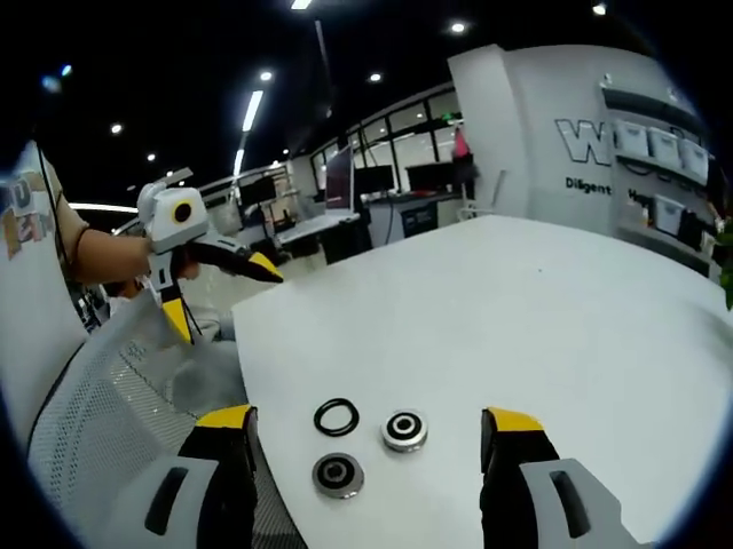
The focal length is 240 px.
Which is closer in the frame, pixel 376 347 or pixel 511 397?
pixel 511 397

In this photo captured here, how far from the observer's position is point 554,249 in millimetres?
540

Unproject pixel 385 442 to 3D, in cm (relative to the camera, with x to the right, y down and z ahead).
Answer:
(1.5, 14.0, 19.2)

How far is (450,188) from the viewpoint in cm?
231.9

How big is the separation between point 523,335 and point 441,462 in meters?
0.212

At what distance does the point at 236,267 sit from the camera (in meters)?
0.264

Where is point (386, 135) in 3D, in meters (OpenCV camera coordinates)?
(0.281, -2.547, 3.389)

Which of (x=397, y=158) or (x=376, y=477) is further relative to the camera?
(x=397, y=158)

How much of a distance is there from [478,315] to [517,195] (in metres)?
1.772

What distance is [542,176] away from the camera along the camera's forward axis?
1.647 m

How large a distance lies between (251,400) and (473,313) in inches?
13.55

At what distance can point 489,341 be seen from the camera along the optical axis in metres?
0.293

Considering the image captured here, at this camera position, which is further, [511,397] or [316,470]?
[511,397]

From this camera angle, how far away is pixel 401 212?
6.661 ft

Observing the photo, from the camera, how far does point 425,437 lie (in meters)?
0.184

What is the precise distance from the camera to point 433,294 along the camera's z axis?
43.5 centimetres

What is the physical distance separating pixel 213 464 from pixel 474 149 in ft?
8.556
